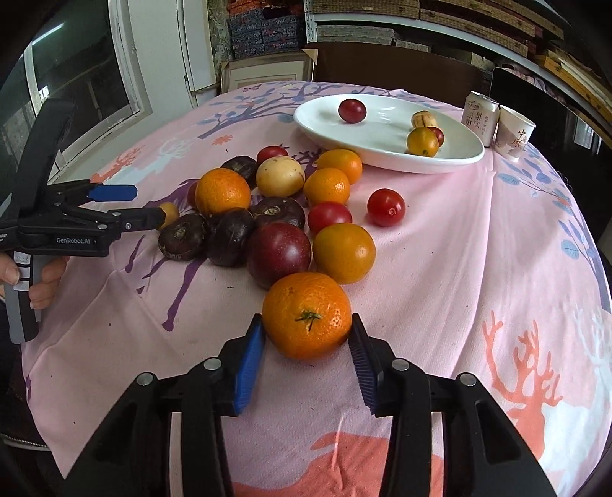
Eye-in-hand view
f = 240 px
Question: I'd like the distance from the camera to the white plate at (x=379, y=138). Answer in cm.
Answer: 26.4 centimetres

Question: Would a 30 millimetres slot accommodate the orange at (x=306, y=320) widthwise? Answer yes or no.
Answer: no

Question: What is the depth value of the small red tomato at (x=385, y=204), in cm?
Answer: 16.1 centimetres

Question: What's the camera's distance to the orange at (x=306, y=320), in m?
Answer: 0.096 metres

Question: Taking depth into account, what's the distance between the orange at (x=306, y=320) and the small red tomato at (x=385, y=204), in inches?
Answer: 4.2 inches

